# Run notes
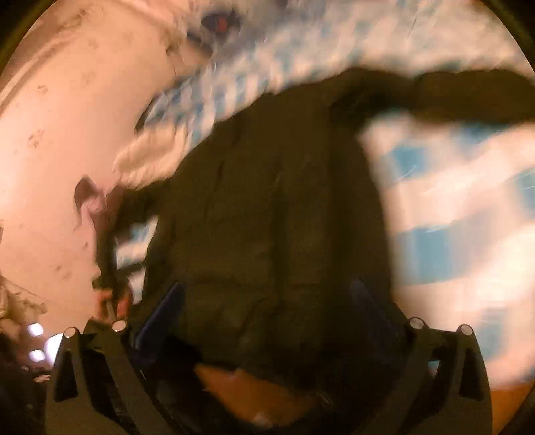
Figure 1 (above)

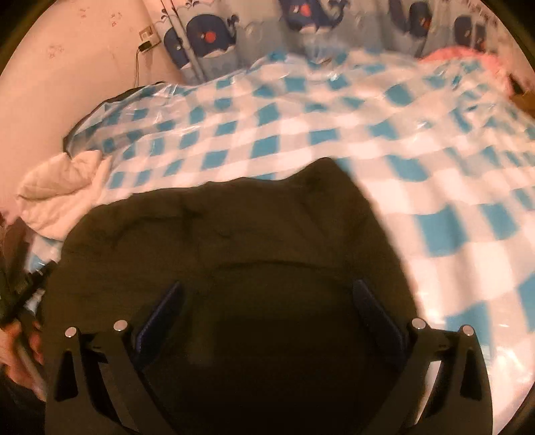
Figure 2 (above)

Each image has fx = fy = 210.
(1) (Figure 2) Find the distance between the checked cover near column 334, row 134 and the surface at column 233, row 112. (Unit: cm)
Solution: 27.7
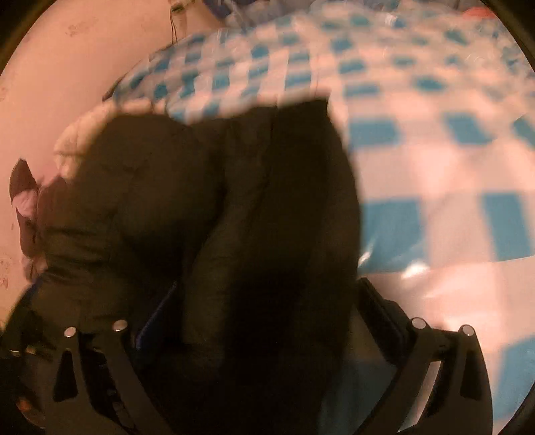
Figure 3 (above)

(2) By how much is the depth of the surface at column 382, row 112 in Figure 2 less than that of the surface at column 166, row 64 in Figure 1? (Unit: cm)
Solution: 66.4
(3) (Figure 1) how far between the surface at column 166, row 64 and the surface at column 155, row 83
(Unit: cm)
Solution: 16.3
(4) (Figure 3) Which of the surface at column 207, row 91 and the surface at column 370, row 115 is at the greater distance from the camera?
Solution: surface at column 207, row 91
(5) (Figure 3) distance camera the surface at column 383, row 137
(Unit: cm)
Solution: 18.2
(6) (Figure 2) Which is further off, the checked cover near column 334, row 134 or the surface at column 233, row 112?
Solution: surface at column 233, row 112
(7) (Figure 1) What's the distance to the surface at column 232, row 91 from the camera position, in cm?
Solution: 72.3
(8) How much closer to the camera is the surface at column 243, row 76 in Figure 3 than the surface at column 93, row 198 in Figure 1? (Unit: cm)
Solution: 19.8
